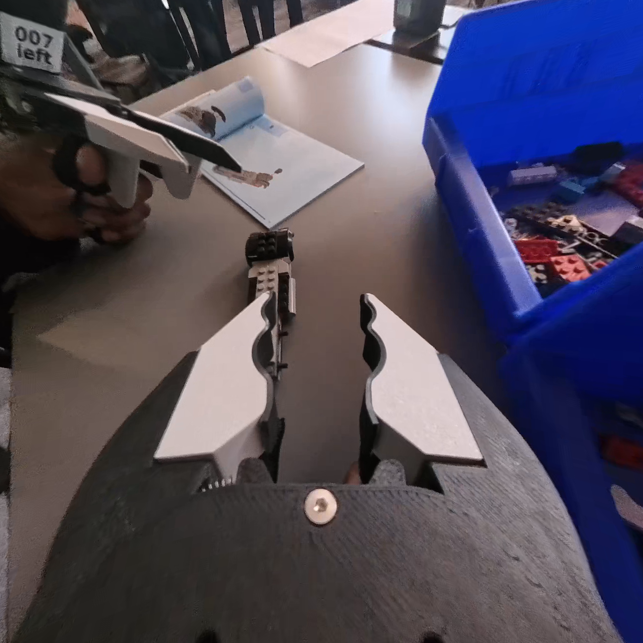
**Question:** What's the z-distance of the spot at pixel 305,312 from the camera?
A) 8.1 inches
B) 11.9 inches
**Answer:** A

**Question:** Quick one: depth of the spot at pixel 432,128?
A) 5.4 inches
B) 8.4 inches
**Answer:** B

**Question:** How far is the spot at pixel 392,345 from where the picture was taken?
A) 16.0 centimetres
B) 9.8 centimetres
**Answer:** B

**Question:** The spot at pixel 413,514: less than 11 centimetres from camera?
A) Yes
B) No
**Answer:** A

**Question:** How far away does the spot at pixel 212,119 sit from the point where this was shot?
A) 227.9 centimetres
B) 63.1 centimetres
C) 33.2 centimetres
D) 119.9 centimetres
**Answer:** C

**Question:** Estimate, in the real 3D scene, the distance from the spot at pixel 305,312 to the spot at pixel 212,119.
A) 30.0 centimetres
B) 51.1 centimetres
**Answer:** A

